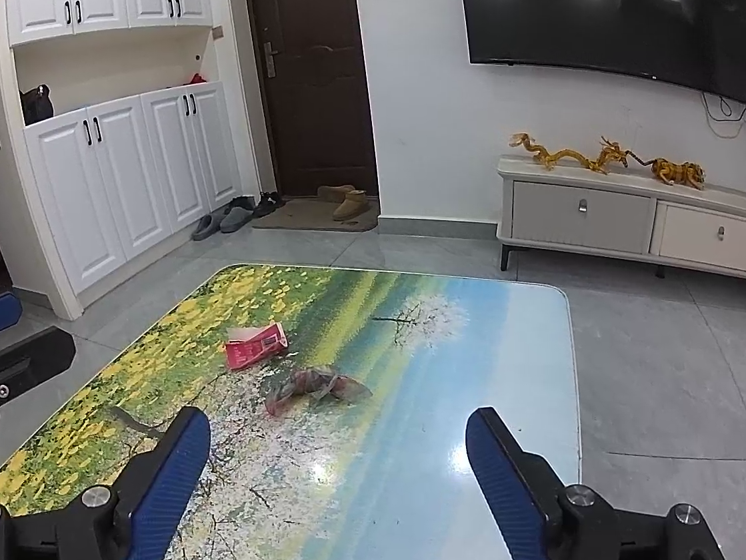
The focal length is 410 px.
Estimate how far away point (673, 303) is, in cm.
118.8
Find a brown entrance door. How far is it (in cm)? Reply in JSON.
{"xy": [309, 75], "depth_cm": 235.9}
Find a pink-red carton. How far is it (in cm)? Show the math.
Position in the image: (257, 346)
Endpoints: (224, 350), (287, 341)
Span in pixels = √((287 - 224)² + (350 - 341)²) = 64 px
True span ≈ 7.7 cm
Distance = focal length · true span / span in pixels = 410 · 7.7 / 64 = 49.3 cm
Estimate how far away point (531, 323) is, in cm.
47.2
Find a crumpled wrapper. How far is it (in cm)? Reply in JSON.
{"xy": [312, 386], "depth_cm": 41.2}
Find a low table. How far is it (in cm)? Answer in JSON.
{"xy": [479, 376], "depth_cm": 41.1}
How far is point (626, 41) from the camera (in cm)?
104.5
